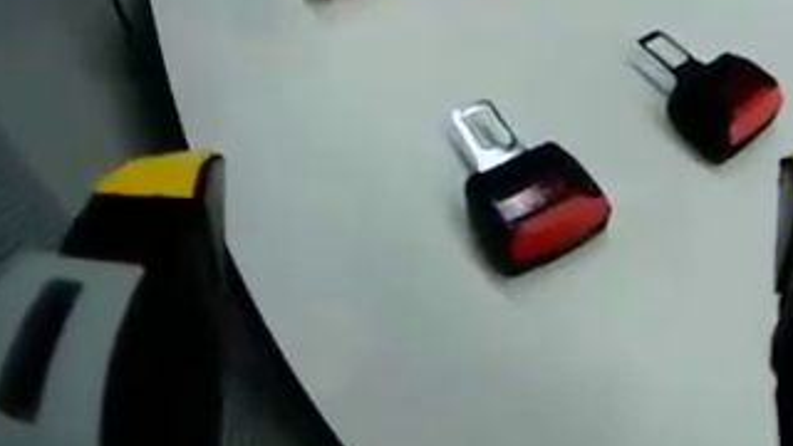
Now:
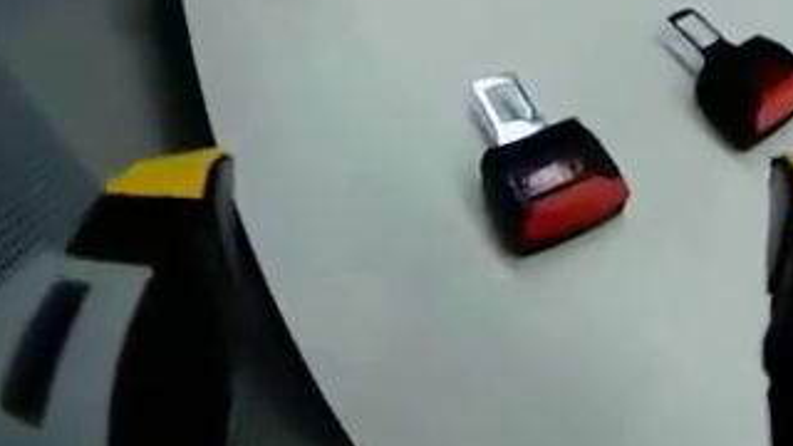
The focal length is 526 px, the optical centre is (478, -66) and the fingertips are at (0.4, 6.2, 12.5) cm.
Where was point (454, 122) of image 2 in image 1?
[434, 151]
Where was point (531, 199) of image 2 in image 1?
[516, 220]
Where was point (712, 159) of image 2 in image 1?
[688, 174]
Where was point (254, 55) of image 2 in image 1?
[230, 91]
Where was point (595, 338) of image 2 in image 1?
[587, 351]
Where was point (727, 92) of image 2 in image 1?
[699, 109]
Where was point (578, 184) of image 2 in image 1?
[562, 204]
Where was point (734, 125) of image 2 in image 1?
[708, 140]
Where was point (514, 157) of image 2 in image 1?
[497, 180]
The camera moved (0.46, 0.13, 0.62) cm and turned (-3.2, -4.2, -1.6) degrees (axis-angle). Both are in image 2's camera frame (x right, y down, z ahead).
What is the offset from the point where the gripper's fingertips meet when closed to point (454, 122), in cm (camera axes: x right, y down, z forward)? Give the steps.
Same point in image 1: (434, 151)
Lens distortion: too large to triangulate
Depth by eye: about 24.0 cm
Right of the camera: about -1.1 cm
Down from the camera: about 9.0 cm
From the fingertips = (right, down, depth) - fingertips = (-1.1, 9.0, 24.0) - (0.4, 6.2, 12.5) = (-1.5, 2.8, 11.5) cm
Would the fingertips close on that exact spot? no
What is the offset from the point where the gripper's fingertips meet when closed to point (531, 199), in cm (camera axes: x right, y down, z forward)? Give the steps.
Same point in image 1: (516, 220)
Lens distortion: too large to triangulate
Depth by eye: about 17.9 cm
Right of the camera: about 2.0 cm
Down from the camera: about 9.9 cm
From the fingertips = (right, down, depth) - fingertips = (2.0, 9.9, 17.9) - (0.4, 6.2, 12.5) = (1.6, 3.7, 5.4) cm
Would the fingertips close on that exact spot? no
